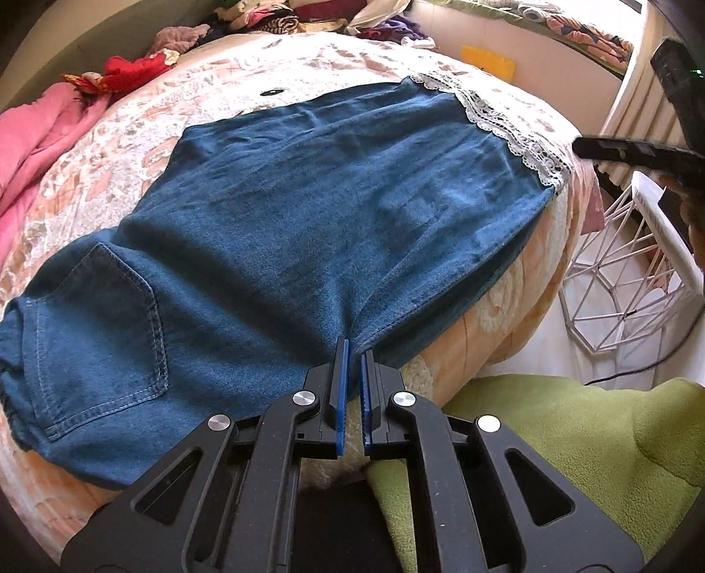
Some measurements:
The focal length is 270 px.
1. How far do you reckon the spot at pixel <499, 423> is from the spot at pixel <397, 417> (centimeters)? Roughly is fine.
3
2. How far do you reckon the spot at pixel <261, 426> is from the spot at pixel <571, 327> (centimeters)? Roughly is fine.
82
3. How far do you reckon the spot at pixel <174, 138> is from the spot at pixel <563, 360> (centimeters)? Roughly is fine.
90
4. Let me know the depth of the spot at pixel <397, 417>. Use centimeters. Roughly is fine.
7
5. Find the distance between the spot at pixel <174, 138> and the camera. Use centimeters. Roughly is fine.
22
6. Give me the depth of the spot at pixel <499, 423>. Use centimeters. Roughly is fine.
6
7. Which has the lower depth value, the spot at pixel <571, 327> or the spot at pixel <261, 426>?
spot at pixel <261, 426>
